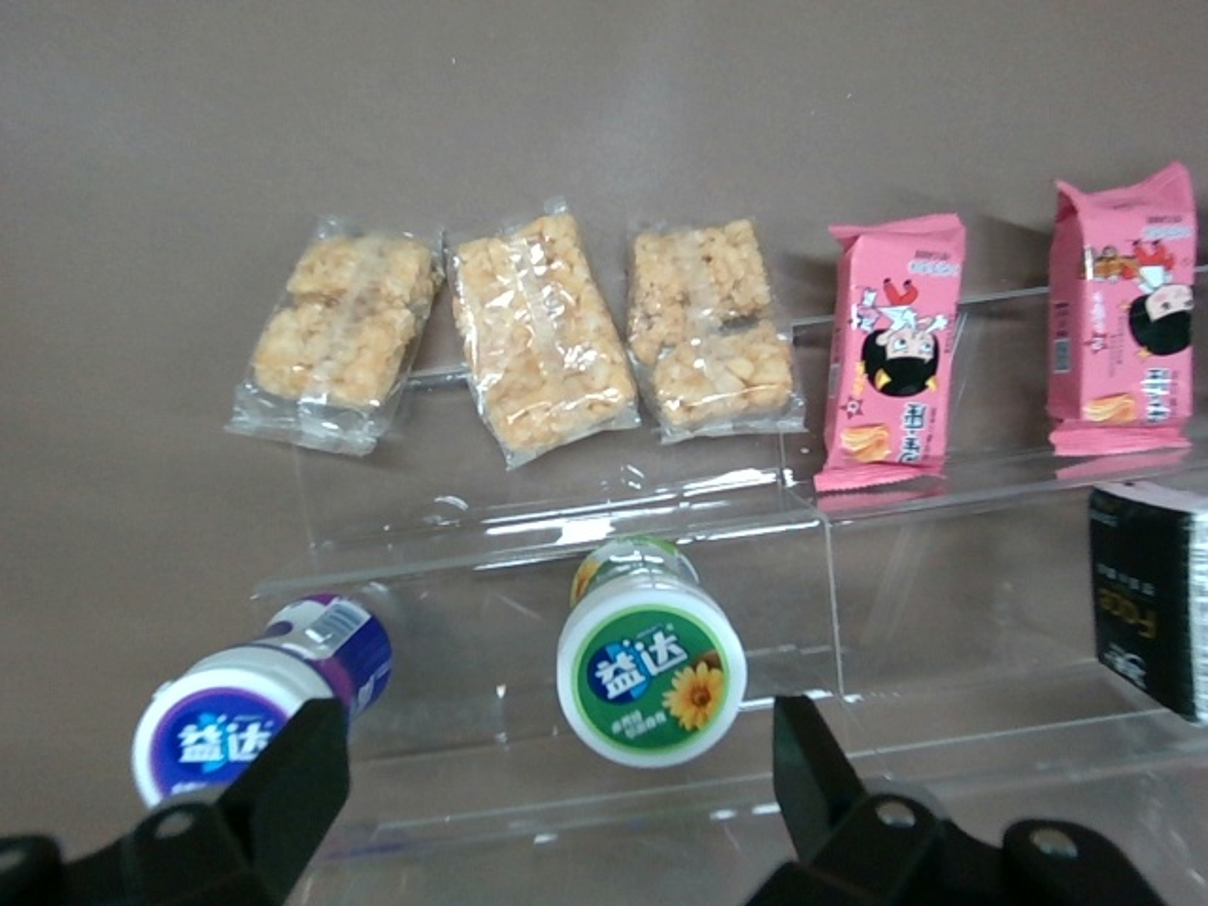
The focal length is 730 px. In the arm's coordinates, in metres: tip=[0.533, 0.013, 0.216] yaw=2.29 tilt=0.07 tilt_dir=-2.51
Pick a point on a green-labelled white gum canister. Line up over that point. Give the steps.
Green-labelled white gum canister: pixel (650, 654)
Where the gripper would land: (579, 624)
Error right in the picture ≈ 0.020 m
Error up in the picture ≈ -0.009 m
Picture right, in the arm's axes = (cos(yaw), sin(yaw)) = (cos(2.29), sin(2.29)) = (-0.659, 0.752)
Picture up, in the arm's axes = (-sin(yaw), cos(yaw)) = (-0.752, -0.659)
Move = error right × picture right + error up × picture up = 0.020 × (-0.659, 0.752) + (-0.009) × (-0.752, -0.659) = (-0.006, 0.021) m
Goal = tip + move = (0.533, 0.013) + (-0.006, 0.021) = (0.527, 0.034) m
Distance to move = √((-0.006)² + 0.021²) = 0.022 m
Lined up before the move (within 0.02 m)? 0.022 ≥ 0.02, so no
